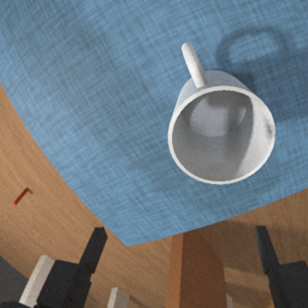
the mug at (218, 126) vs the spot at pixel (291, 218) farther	spot at pixel (291, 218)
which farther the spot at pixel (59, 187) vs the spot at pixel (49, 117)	spot at pixel (59, 187)
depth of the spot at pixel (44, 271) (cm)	211
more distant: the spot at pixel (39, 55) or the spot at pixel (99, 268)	spot at pixel (99, 268)
